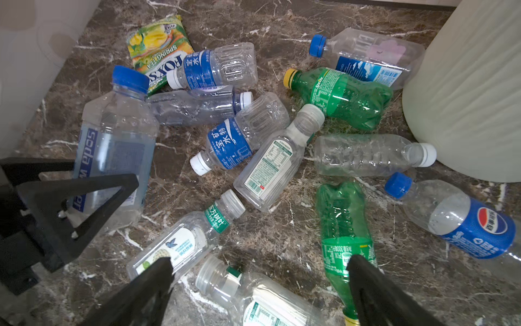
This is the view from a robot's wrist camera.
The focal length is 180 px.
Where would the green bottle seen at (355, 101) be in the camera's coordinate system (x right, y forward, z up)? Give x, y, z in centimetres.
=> 13.0, 24.9, 7.7
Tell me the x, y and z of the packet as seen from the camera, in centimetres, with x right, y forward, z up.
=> -21.0, 37.4, 22.5
